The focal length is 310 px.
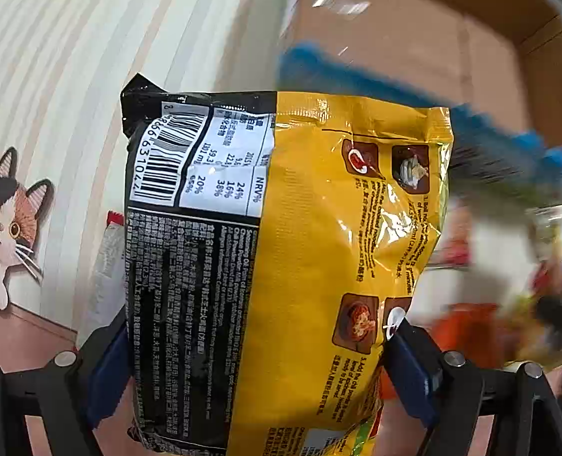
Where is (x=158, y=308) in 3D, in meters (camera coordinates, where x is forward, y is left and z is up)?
(0.084, 0.036, -0.024)

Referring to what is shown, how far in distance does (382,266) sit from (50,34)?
39.3cm

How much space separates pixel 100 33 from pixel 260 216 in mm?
307

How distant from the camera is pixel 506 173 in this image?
238 mm

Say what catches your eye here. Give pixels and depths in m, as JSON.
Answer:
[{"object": "cat-print mat", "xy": [6, 121], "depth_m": 0.213}, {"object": "cardboard box", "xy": [431, 36], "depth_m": 0.280}, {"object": "yellow-black noodle packet", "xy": [281, 271], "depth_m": 0.086}]

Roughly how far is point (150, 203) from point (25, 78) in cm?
31.5

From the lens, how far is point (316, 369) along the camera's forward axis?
8.9cm

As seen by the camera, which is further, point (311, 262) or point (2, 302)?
point (2, 302)

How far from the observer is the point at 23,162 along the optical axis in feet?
0.709

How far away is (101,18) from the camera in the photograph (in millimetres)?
232

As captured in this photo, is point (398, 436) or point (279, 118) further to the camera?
point (398, 436)

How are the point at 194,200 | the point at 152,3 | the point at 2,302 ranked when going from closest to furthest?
the point at 194,200 → the point at 2,302 → the point at 152,3

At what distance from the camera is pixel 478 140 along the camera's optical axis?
7.71 inches

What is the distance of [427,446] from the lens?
0.155 ft

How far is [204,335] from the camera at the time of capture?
8.6 cm

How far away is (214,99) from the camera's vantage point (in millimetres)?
96

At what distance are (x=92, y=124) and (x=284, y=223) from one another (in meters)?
0.242

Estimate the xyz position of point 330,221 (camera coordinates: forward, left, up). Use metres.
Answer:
(0.085, -0.014, 0.002)
